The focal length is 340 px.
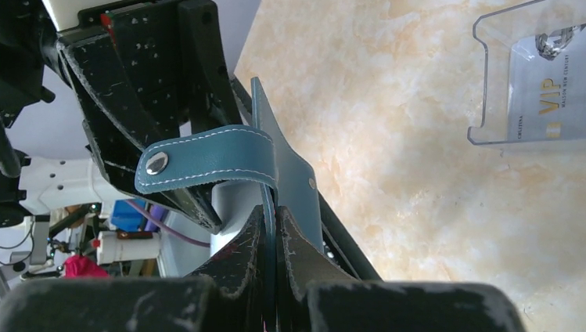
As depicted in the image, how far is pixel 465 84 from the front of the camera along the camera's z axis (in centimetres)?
31.8

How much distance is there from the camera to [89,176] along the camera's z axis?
1.416ft

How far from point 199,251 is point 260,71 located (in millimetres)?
424

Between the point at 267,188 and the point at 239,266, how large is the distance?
44mm

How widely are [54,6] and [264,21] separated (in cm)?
50.8

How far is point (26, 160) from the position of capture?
0.42m

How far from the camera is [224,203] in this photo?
19.5cm

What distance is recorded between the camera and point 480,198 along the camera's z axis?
0.30 m

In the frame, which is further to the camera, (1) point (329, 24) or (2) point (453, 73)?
(1) point (329, 24)

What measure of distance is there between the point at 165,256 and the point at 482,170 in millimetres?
885

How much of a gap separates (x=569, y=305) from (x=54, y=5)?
36.9cm

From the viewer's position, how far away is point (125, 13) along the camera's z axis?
6.57 inches

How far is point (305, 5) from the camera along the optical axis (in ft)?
1.72

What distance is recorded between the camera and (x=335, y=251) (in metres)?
0.44

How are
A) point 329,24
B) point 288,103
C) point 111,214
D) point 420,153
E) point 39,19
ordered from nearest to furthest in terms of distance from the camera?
point 39,19 → point 420,153 → point 329,24 → point 288,103 → point 111,214

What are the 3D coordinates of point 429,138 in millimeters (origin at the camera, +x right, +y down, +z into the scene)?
(136, -27, 343)

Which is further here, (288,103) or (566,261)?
(288,103)

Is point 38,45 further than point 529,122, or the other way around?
point 529,122

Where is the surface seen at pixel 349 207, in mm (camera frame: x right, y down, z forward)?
(69, 51, 422)

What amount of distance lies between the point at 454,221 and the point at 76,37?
12.54 inches

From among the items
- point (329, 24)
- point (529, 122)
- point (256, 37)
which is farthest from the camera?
point (256, 37)

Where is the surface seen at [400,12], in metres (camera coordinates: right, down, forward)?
(0.121, -0.173, 0.381)

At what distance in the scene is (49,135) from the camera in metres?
0.66
